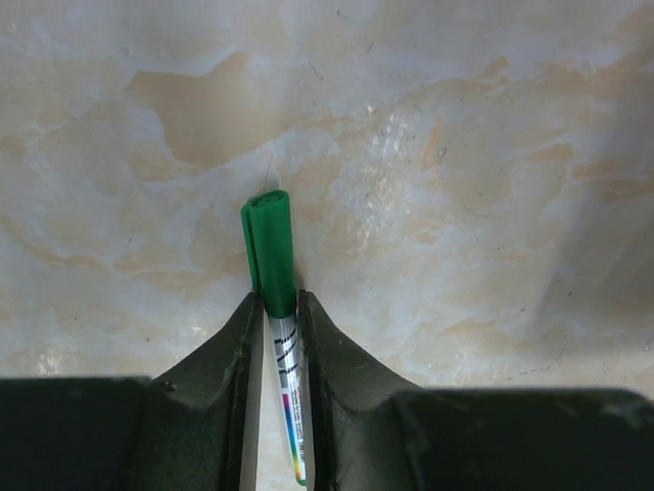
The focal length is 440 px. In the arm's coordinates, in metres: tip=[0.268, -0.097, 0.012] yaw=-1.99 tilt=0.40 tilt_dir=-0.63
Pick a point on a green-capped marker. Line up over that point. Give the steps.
Green-capped marker: at (269, 240)
Spot straight below the gripper: (280, 302)
Offset right in the picture ≈ -0.003 m
Offset up in the picture ≈ 0.027 m
Picture right, in the arm's axes = (cos(yaw), sin(yaw)) = (cos(-1.99), sin(-1.99)) = (-0.407, -0.913)
Picture up, in the arm's axes = (-sin(yaw), cos(yaw)) = (0.913, -0.407)
Move = offset right × picture right + offset up × picture up = -0.003 × (-0.407, -0.913) + 0.027 × (0.913, -0.407) = (0.026, -0.008) m
Target = tip + move = (0.268, -0.097) + (0.026, -0.008) = (0.294, -0.105) m
Length of the move = √(0.026² + (-0.008)²) = 0.027 m
Already lined up (within 0.02 m)? 0.027 ≥ 0.02, so no
